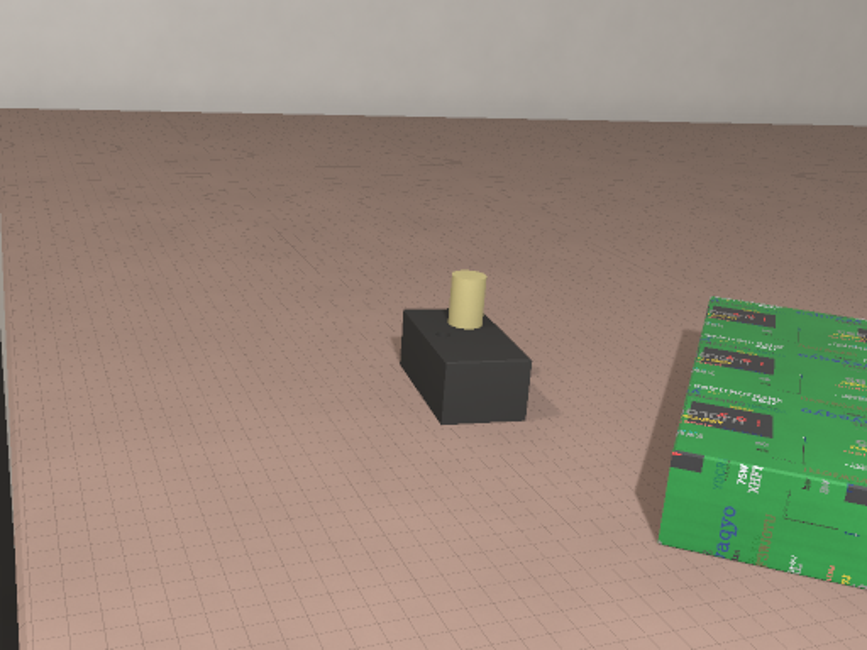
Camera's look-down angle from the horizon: 19°
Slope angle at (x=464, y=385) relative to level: 90°
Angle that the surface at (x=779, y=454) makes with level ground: 0°
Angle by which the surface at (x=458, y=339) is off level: 1°
